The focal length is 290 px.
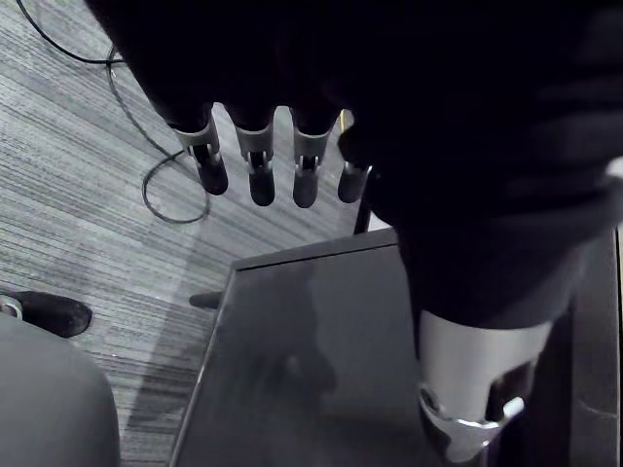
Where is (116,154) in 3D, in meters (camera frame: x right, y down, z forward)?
(-0.382, -0.168, 0.554)

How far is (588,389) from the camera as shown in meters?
0.12

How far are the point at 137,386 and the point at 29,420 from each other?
1.604 ft

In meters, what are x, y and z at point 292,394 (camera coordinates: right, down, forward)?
(-0.023, 0.131, 0.254)

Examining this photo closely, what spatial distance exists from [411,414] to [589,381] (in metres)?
0.09

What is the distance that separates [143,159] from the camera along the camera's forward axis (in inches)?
22.92

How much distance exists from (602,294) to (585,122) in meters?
0.13

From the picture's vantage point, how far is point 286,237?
2.603 feet

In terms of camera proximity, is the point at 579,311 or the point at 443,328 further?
the point at 579,311

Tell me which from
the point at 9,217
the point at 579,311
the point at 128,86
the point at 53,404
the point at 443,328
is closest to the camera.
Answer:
the point at 443,328

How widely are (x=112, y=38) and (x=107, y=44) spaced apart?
689 millimetres

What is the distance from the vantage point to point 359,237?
0.26 metres

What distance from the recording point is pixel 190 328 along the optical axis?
2.045ft

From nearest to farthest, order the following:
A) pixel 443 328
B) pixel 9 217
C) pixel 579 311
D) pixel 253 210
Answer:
1. pixel 443 328
2. pixel 579 311
3. pixel 9 217
4. pixel 253 210

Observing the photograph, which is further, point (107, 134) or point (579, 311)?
point (107, 134)

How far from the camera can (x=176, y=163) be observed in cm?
62.1

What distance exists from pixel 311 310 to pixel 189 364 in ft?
1.56

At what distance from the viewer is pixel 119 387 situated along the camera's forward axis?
21.10 inches

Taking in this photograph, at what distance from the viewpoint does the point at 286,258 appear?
341mm

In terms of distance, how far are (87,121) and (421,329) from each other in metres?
0.68

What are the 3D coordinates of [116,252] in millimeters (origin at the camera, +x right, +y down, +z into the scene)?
(-376, 18, 546)

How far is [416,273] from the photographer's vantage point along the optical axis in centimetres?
6.3
